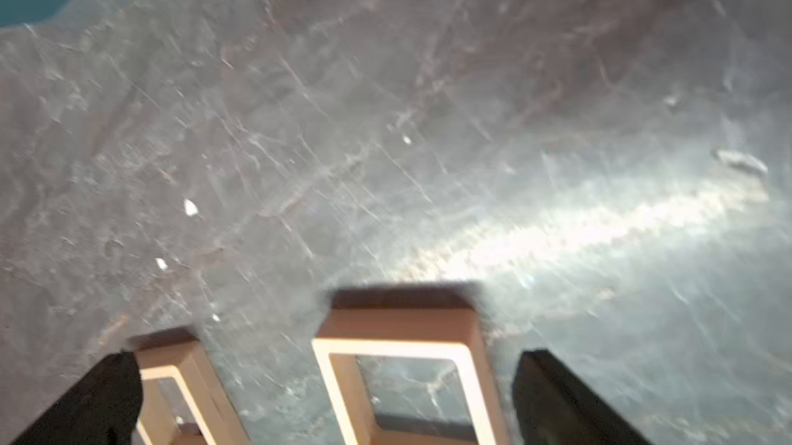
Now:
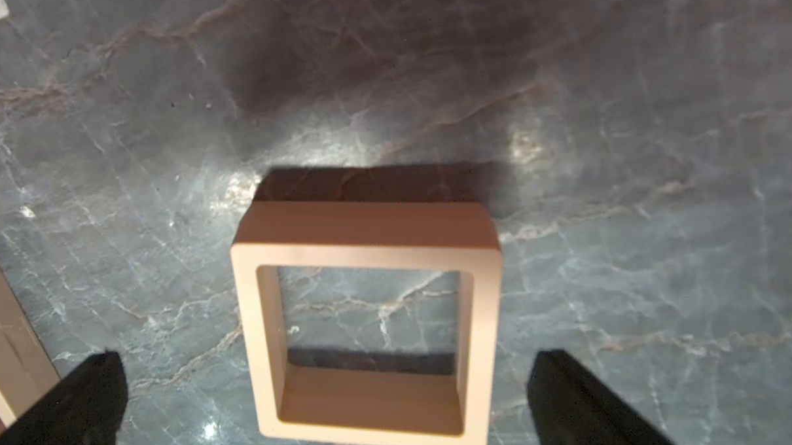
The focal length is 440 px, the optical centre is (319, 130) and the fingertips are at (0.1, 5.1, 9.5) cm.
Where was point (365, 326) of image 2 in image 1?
[422, 399]
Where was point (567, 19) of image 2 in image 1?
[485, 188]
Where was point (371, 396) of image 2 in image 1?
out of view
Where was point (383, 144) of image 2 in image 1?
[397, 271]
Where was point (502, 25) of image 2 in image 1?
[446, 194]
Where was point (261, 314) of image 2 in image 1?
[338, 385]
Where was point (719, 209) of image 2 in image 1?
[654, 310]
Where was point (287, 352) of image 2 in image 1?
[374, 416]
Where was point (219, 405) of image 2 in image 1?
out of view
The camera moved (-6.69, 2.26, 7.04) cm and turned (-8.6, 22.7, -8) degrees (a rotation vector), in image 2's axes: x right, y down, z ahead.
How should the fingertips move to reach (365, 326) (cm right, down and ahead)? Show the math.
In image 1: (422, 399)
Lens distortion: small
With the camera's turn undone = (422, 399) rotated by (8.6, -22.7, 8) degrees = (213, 314)
Shift in x = 213 - 365 = -152 px
Pixels from centre = 213 - 319 = -106 px
Depth = (focal length * move right - pixels from centre * move ahead) / shift = (440 * (-6.69) - (-106) * 7.04) / (-152) = (-2943.6 - (-746.24)) / (-152) = -2197.36 / (-152) = 14.5 cm
Right of the camera ≈ 1.5 cm
Down from the camera ≈ 6.0 cm
From the fingertips = (right, down, depth) - fingertips = (1.5, 6.0, 14.5) - (0.1, 5.1, 9.5) = (1.4, 0.9, 5.0) cm
Is that point where the fingertips would close? no
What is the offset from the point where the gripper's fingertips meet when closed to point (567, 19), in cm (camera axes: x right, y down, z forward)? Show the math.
In image 1: (485, 188)
Lens distortion: small
With the camera's turn undone = (485, 188) rotated by (8.6, -22.7, 8) degrees = (299, 129)
Shift in x = 299 - 567 = -268 px
Pixels from centre = 299 - 319 = -20 px
Depth = (focal length * move right - pixels from centre * move ahead) / shift = (440 * (-6.69) - (-20) * 7.04) / (-268) = (-2943.6 - (-140.8)) / (-268) = -2802.8 / (-268) = 10.5 cm
Right of the camera ≈ 6.0 cm
Down from the camera ≈ -2.4 cm
From the fingertips = (right, down, depth) - fingertips = (6.0, -2.4, 10.5) - (0.1, 5.1, 9.5) = (5.9, -7.5, 1.0) cm
Is that point where the fingertips would close? no
